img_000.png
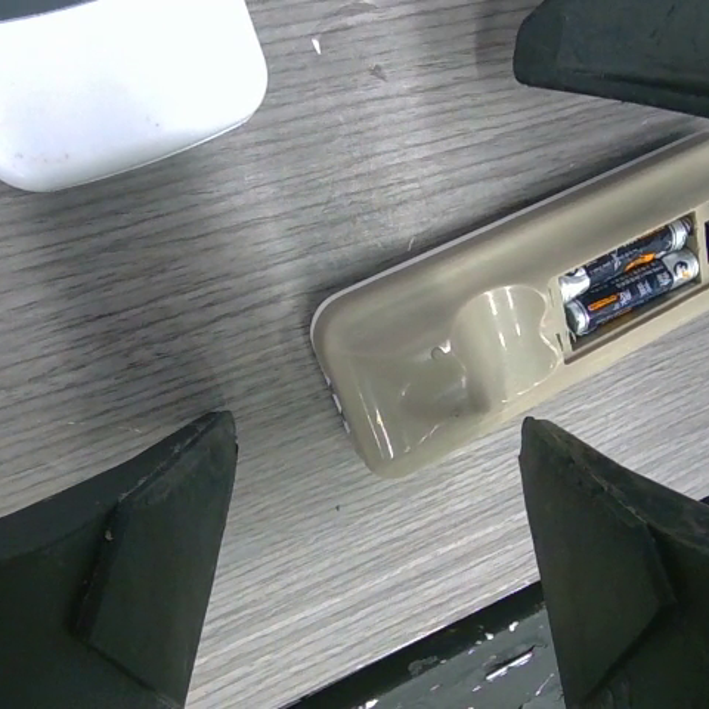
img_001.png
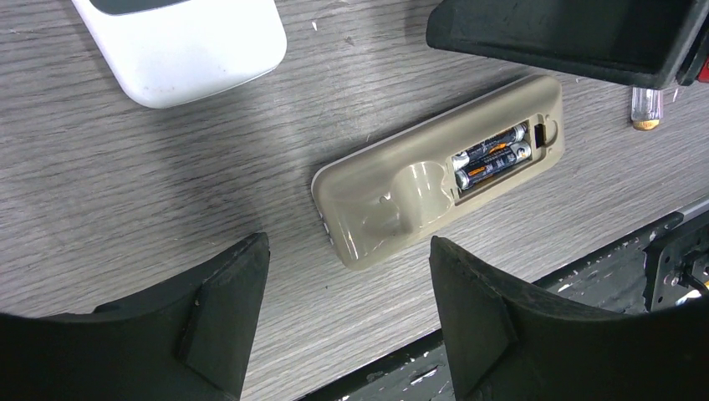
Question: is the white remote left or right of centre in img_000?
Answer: Left

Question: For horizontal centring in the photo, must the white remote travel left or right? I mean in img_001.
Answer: Right

